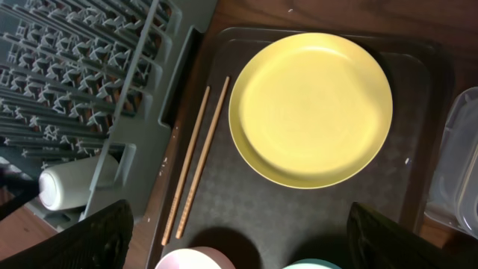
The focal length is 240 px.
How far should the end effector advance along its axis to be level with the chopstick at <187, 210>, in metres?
Approx. 0.196 m.

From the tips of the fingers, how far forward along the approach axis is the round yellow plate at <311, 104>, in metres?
0.216 m forward.

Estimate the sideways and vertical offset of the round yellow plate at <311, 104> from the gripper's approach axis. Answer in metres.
The in-plane displacement from the gripper axis to the round yellow plate at <311, 104> amounts to 0.090 m right and 0.020 m down.

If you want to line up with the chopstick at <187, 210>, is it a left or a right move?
Left!

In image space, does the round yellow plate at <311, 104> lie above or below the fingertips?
The round yellow plate at <311, 104> appears above the fingertips in the frame.

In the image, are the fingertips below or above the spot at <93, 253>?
The fingertips appear above the spot at <93, 253> in the image.

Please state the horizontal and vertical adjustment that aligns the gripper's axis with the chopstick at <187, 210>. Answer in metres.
The alignment correction needed for the chopstick at <187, 210> in the gripper's own frame is 0.072 m left and 0.171 m down.

